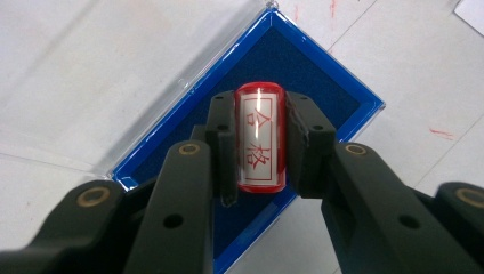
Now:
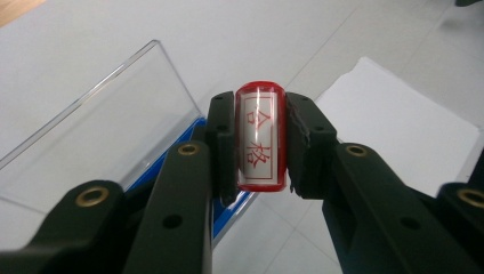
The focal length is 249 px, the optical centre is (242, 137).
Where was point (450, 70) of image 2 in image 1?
out of view
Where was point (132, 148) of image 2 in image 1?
[163, 60]
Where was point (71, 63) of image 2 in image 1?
out of view
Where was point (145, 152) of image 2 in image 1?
[181, 66]
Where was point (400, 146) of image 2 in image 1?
out of view
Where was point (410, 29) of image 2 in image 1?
out of view
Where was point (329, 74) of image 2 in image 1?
out of view
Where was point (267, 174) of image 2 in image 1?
moved
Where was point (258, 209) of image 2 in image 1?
hidden
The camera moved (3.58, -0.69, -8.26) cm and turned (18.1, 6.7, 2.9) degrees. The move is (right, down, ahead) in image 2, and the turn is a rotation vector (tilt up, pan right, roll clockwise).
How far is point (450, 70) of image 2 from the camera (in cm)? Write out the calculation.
Same point in image 1: out of view, so can't triangulate
Depth by eye ~ 29.2 cm
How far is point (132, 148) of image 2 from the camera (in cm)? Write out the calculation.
Same point in image 1: (163, 60)
Lens distortion: small
Without the rotation = (163, 60) rotated by (-18.1, -6.7, -2.9) degrees = (132, 144)
Shift in y = 144 - 148 = -4 px, too small to triangulate
Depth by eye ~ 23.9 cm
